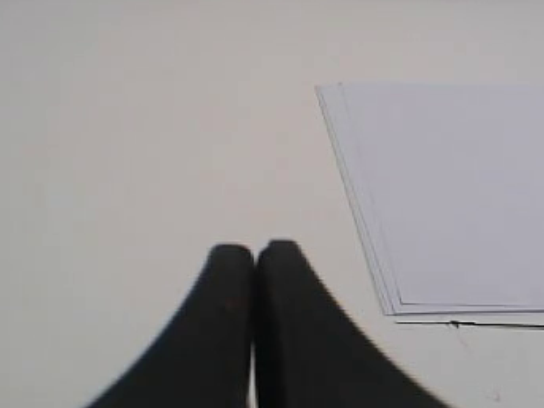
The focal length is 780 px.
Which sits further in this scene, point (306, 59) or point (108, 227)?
point (306, 59)

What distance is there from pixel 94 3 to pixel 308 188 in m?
0.278

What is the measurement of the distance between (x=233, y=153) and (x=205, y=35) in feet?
0.507

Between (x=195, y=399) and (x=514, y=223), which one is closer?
(x=195, y=399)

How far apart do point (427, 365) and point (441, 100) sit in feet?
0.751

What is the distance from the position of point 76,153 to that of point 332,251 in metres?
0.164

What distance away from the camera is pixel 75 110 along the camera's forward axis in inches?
19.51

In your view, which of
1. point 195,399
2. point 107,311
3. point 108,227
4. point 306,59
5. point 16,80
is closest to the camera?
point 195,399

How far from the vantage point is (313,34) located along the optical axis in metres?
0.601

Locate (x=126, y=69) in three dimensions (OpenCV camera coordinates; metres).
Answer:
(-0.103, -0.095, 0.540)

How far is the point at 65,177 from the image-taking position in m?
0.443

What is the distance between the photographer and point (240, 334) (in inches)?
3.57

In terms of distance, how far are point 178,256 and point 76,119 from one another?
139 millimetres

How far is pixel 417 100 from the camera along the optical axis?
0.534 m

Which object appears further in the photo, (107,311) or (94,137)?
(94,137)

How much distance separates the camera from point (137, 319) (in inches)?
14.53

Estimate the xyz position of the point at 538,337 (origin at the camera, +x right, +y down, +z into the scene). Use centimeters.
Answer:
(12.5, 6.1, 38.1)

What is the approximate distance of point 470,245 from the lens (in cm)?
42.6

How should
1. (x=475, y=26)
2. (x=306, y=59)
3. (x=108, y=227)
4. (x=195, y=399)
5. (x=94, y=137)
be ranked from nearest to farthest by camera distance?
1. (x=195, y=399)
2. (x=108, y=227)
3. (x=94, y=137)
4. (x=306, y=59)
5. (x=475, y=26)

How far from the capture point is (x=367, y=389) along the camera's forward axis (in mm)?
79

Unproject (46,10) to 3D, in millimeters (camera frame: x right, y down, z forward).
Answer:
(-178, -152, 600)

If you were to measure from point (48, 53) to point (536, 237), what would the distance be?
0.349 meters

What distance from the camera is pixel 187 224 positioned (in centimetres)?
42.0
